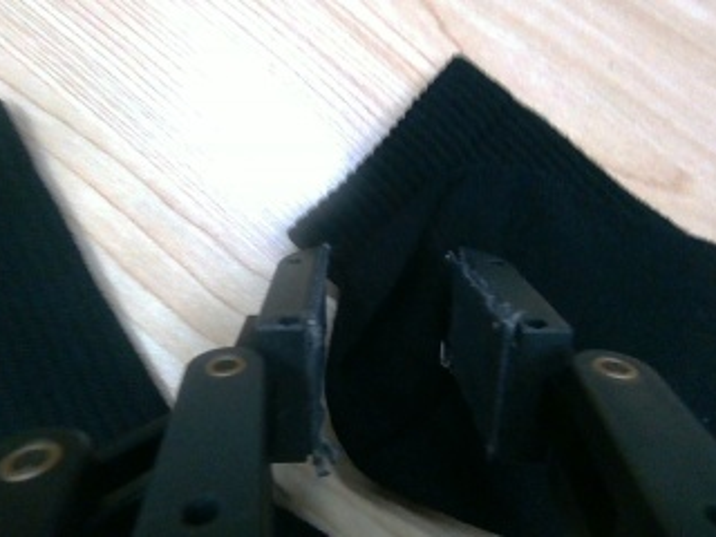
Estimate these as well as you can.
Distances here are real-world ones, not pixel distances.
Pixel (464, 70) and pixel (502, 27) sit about 1.0 inches from each other.
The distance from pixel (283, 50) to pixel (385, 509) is 4.7 inches.
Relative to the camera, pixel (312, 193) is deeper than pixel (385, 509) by 1.2 inches.
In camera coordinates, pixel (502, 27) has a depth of 5.8 inches.
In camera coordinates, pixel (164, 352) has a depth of 4.3 inches.
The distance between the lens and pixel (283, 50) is 5.3 inches.
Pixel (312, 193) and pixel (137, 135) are 1.9 inches apart.
